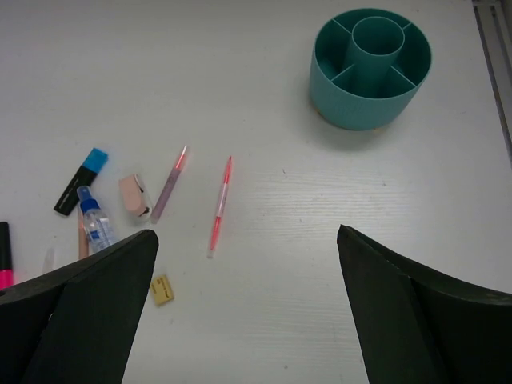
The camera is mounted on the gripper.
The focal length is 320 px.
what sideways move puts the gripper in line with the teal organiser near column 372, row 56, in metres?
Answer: Right by 0.142 metres
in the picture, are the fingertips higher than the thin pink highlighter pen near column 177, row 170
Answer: No
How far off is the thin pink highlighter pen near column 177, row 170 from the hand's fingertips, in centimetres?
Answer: 33.1 centimetres
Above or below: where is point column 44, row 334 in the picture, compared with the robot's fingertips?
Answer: Below
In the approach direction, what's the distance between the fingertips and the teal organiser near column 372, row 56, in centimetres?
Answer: 28.0 centimetres
